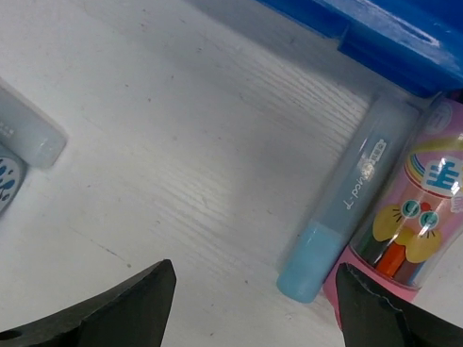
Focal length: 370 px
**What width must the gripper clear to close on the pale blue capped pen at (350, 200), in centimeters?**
2 centimeters

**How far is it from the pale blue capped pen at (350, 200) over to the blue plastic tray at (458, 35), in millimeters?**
94 millimeters

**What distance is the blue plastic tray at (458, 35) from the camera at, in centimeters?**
11 centimeters

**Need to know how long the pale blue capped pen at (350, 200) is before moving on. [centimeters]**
12 centimeters

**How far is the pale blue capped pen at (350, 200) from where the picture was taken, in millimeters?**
190 millimeters

